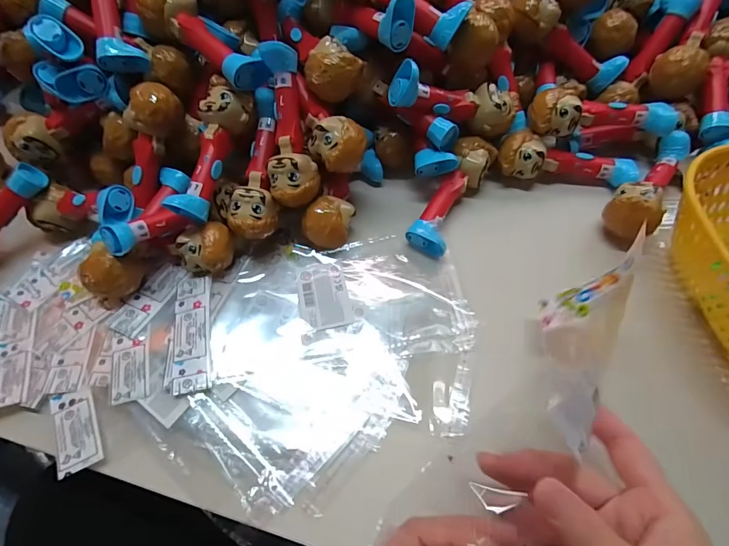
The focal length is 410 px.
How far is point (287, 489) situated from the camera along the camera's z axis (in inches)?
10.65

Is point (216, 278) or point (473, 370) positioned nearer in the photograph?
point (473, 370)

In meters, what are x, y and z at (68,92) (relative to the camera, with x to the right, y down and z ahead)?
(-0.251, -0.153, 0.345)

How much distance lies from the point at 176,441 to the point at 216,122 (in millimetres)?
252

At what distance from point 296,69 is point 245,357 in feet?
0.790

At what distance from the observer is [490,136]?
1.261 ft

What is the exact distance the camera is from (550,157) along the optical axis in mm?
388

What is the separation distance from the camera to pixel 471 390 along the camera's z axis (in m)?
0.305

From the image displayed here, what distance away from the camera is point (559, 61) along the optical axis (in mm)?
409

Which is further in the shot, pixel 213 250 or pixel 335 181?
pixel 335 181

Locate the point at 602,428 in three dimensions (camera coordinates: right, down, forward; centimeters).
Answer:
(13.9, 9.1, 23.8)

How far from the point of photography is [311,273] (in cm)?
34.9

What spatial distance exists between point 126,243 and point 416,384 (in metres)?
0.243

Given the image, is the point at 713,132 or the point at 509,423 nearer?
the point at 509,423

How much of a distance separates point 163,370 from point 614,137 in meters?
0.464

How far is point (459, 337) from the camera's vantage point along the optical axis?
32.6cm

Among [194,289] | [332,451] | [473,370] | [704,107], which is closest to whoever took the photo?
[332,451]

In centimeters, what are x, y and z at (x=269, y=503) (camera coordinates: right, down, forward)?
(-6.3, 15.4, 27.0)

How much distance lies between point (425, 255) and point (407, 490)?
0.620 ft

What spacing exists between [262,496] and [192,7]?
1.287 ft

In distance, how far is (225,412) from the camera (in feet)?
0.978

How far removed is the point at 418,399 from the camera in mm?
302

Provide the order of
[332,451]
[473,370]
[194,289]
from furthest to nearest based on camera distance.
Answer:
[194,289] → [473,370] → [332,451]
